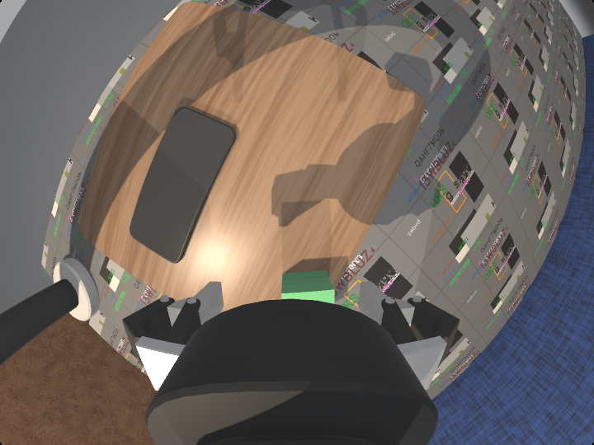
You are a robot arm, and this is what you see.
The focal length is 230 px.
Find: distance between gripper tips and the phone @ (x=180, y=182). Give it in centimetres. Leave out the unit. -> 14.5
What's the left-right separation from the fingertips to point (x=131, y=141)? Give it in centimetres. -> 16.8 to the left
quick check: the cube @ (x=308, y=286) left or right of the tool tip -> right
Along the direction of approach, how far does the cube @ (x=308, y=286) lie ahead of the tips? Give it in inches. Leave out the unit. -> 2.2
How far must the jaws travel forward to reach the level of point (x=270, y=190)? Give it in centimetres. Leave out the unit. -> 8.6
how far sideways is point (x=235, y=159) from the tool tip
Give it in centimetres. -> 5.0 to the left
